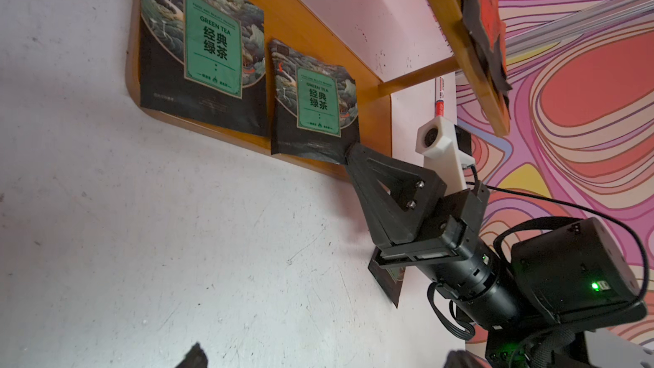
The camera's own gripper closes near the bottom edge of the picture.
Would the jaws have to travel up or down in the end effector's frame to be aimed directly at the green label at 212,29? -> up
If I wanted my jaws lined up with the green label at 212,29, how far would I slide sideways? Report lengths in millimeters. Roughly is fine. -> left by 70 mm
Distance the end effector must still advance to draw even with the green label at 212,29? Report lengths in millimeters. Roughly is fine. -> 137 mm
